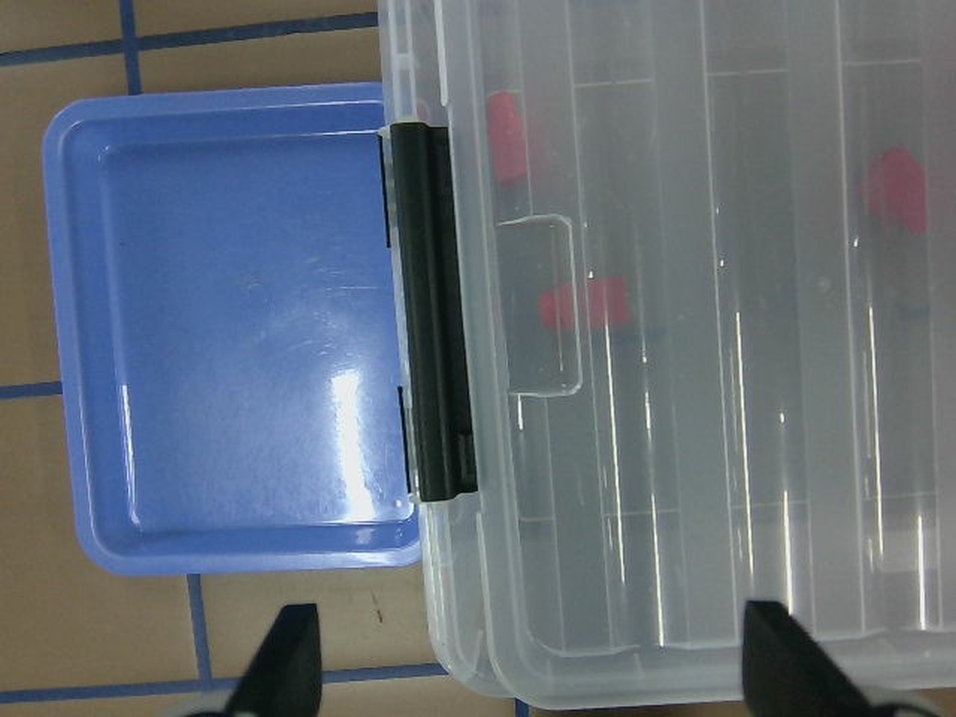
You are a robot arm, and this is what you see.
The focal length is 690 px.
Operator: Current distance from fingertips to the lid @ (224, 265)?
a. 16.4 inches b. 54.6 inches c. 29.9 inches
Robot: a
